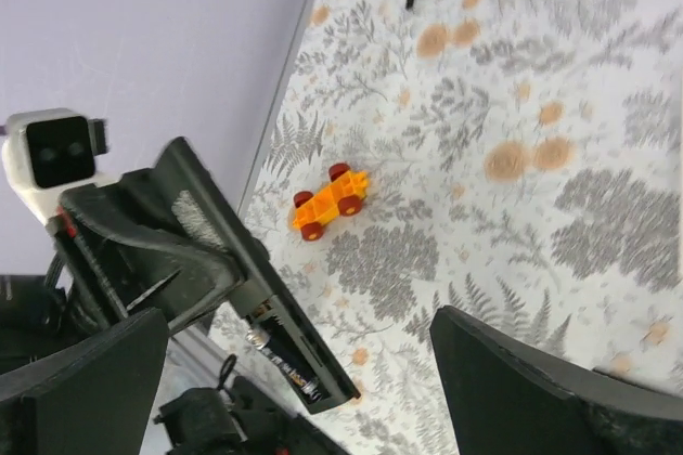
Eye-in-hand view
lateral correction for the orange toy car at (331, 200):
right by 3.6 cm
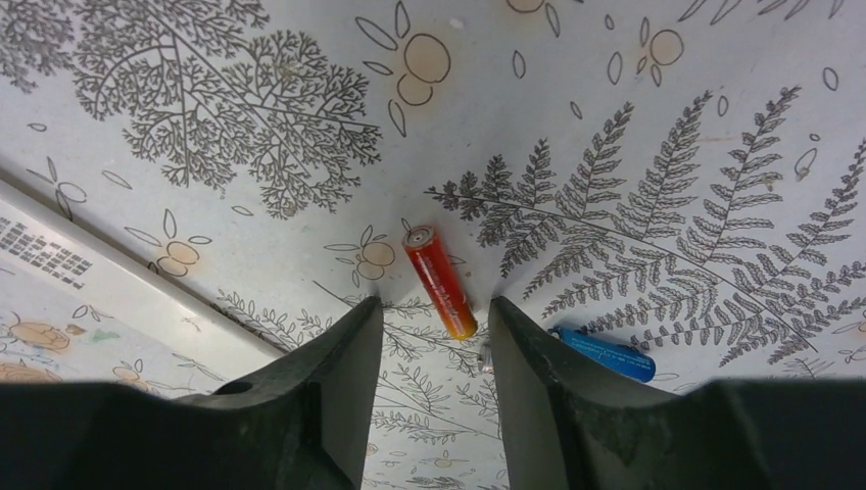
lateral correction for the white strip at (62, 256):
left by 11.1 cm
